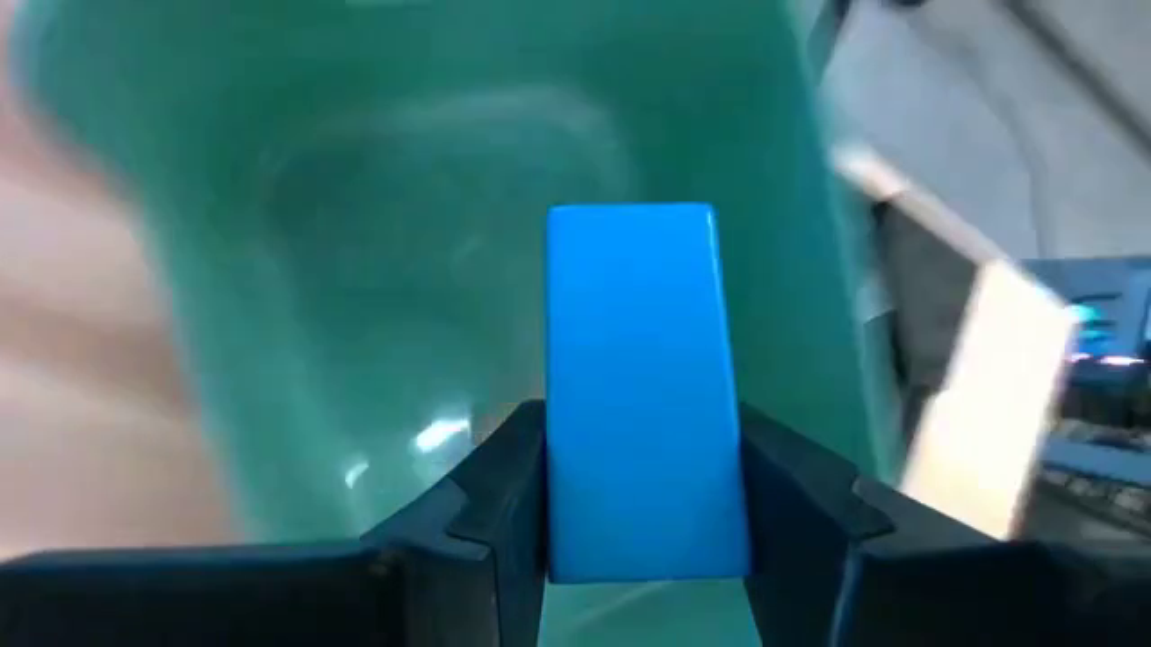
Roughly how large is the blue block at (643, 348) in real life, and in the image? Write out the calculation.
Real size ≈ 5.8 cm
Edge pixels: (640, 206), (650, 580)
Size in the image = √((650 − 640)² + (580 − 206)²) = 374 px
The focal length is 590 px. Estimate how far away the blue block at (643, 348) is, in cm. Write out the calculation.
Depth = focal length × real size ÷ size in the image = 590 × 5.8 ÷ 374 = 9.1 cm
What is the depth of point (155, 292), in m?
0.156
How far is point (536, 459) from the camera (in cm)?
8.2
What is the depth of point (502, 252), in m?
0.191
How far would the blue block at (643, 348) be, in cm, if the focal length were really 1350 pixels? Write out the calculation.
Depth = focal length × real size ÷ size in the image = 1350 × 5.8 ÷ 374 = 20.9 cm
